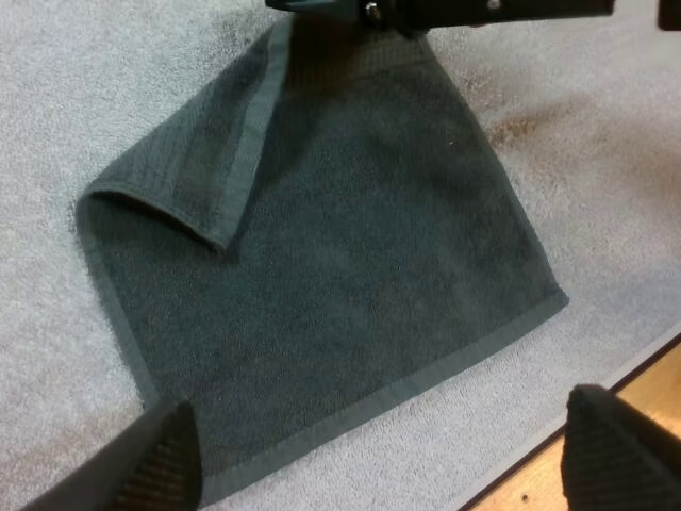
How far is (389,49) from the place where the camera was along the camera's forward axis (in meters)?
0.46

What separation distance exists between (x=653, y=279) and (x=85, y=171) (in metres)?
0.41

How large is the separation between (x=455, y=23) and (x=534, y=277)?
20.1 cm

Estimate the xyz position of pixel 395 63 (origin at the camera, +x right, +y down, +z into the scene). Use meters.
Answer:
(0.029, -0.144, 0.459)

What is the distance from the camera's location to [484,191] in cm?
46.4

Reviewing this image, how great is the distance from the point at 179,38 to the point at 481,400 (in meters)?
0.30

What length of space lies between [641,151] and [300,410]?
1.165 ft

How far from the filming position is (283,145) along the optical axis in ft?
1.36

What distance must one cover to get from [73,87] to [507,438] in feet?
1.12

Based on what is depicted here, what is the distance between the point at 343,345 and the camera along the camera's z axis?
394mm

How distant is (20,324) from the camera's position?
1.104ft

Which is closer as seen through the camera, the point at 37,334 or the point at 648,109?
the point at 37,334

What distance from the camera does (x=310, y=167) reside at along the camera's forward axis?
0.42 metres

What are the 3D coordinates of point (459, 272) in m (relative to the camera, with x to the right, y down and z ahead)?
(0.071, 0.003, 0.438)

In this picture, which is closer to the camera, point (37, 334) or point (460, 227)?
point (37, 334)

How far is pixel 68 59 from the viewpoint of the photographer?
0.39 m

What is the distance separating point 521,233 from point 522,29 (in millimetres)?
177

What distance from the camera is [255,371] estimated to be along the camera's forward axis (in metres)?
0.37

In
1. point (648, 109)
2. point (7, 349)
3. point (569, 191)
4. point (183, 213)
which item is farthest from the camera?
point (648, 109)

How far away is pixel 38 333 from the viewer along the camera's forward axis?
1.109 ft

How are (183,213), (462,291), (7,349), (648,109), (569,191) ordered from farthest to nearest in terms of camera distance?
(648,109) → (569,191) → (462,291) → (183,213) → (7,349)

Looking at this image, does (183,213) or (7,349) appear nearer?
(7,349)

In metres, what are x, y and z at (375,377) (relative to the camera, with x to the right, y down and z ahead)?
(0.012, 0.067, 0.396)
